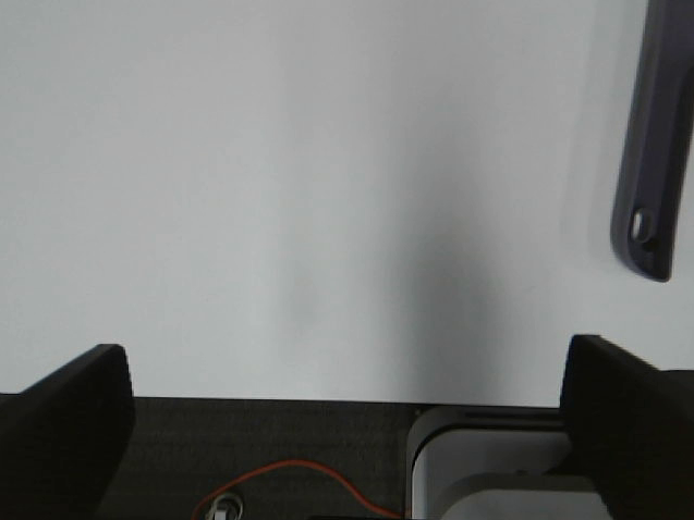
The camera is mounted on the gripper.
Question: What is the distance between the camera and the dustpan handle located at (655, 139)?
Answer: 13.1 inches

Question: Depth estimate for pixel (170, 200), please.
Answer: 14.0 inches

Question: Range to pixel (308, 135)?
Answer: 13.8 inches

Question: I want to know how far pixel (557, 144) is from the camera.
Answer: 13.5 inches

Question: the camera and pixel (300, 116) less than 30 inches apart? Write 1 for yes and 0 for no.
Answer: 1

